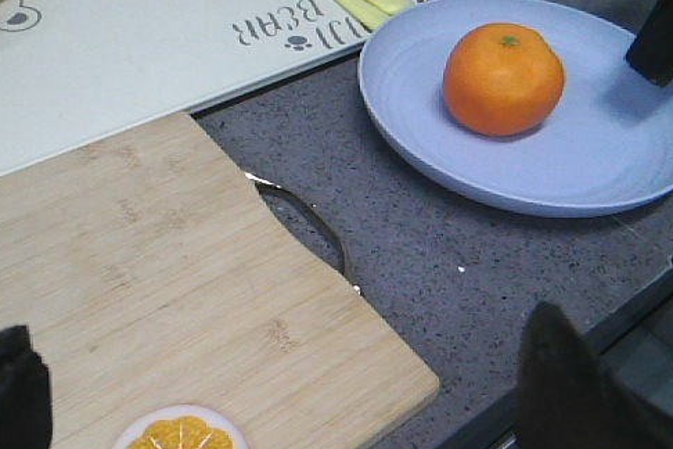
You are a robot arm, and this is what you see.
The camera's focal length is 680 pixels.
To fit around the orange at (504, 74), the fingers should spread 73 mm.
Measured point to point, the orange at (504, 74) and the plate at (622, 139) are 109 mm apart.
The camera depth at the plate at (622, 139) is 461 mm.
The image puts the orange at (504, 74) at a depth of 413 mm.
